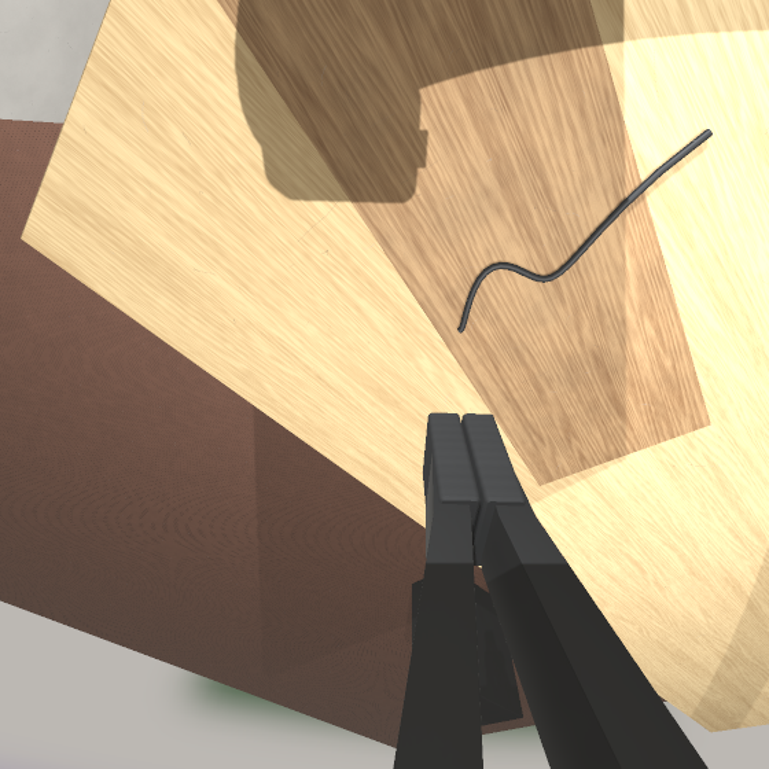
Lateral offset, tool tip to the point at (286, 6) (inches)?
left 3.6

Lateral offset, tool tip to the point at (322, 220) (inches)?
left 3.1

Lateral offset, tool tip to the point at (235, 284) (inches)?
left 6.8

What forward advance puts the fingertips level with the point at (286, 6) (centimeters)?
27.5

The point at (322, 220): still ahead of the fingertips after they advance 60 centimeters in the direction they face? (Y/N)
N

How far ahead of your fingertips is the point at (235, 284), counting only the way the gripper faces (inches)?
11.1

